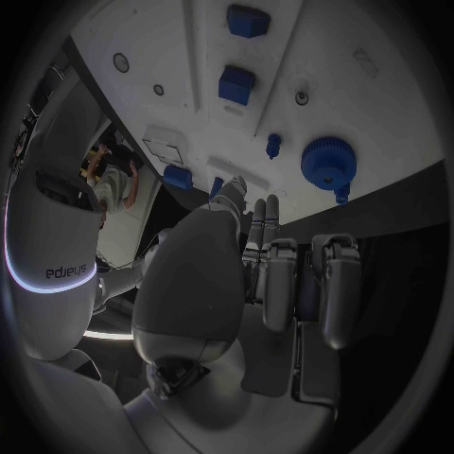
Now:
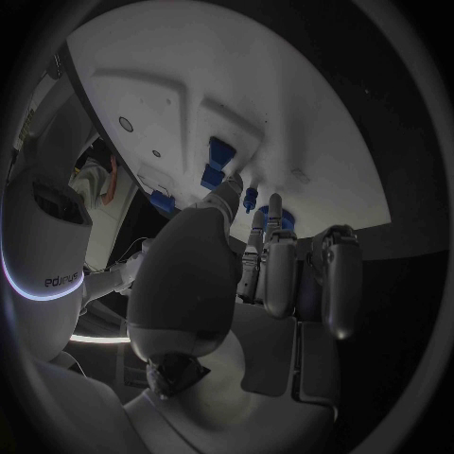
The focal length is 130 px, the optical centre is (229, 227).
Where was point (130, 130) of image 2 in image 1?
[126, 68]
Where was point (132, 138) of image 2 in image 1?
[130, 81]
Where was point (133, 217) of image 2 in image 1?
[157, 216]
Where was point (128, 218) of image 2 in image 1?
[151, 217]
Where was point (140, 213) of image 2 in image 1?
[163, 211]
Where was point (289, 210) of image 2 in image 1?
[350, 144]
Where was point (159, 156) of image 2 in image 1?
[162, 93]
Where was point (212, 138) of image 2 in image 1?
[231, 10]
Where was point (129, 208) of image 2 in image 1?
[152, 208]
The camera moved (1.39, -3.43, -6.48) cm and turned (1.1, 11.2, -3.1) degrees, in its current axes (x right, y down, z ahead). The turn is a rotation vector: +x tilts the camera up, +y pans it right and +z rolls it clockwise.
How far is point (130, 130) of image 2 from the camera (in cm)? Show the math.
In image 1: (126, 68)
Lens distortion: too large to triangulate
Depth ≈ 11.0 cm
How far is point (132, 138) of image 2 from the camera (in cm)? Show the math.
In image 1: (130, 81)
Lens distortion: too large to triangulate
Depth ≈ 12.4 cm
